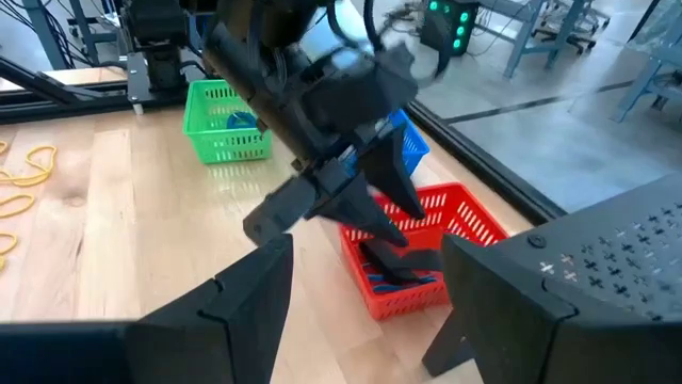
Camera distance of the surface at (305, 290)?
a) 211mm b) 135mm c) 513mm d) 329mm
d

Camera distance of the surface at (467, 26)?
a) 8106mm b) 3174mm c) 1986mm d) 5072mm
b

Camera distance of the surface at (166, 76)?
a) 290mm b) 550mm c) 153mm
b

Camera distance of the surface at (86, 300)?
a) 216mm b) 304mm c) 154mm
b

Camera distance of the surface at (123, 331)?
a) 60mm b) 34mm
b

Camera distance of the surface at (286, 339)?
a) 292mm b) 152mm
a

